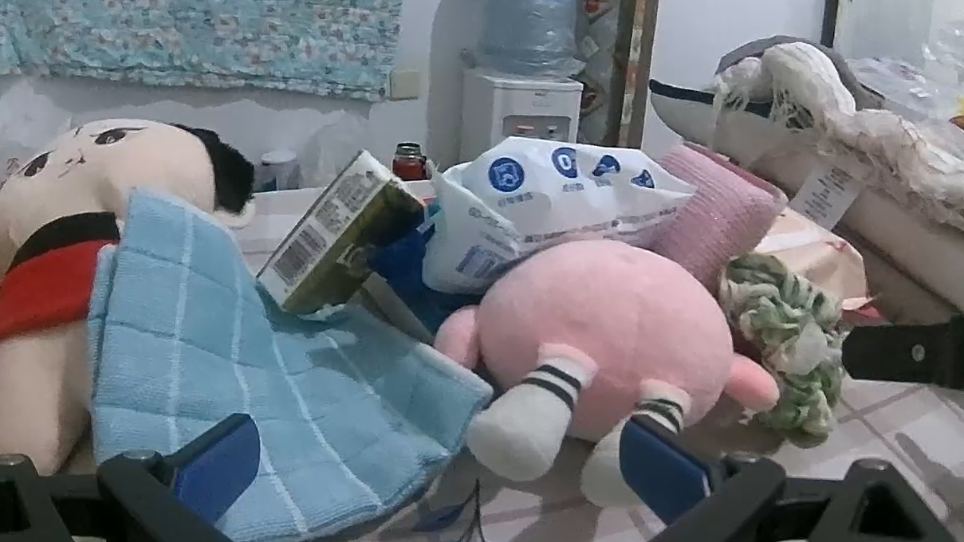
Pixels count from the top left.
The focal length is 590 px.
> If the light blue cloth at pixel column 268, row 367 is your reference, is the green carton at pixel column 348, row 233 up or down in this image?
up
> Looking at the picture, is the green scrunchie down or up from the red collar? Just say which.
down
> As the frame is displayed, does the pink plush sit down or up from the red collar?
down
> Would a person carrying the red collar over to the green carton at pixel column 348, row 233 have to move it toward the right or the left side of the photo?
right
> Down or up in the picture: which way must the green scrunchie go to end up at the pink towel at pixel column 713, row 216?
up
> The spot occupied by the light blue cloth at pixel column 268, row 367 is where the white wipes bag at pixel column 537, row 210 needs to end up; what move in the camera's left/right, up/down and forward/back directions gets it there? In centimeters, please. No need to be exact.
left: 10 centimetres, down: 6 centimetres and forward: 0 centimetres
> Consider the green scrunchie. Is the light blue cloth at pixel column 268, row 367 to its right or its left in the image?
left
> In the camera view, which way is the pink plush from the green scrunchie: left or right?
left
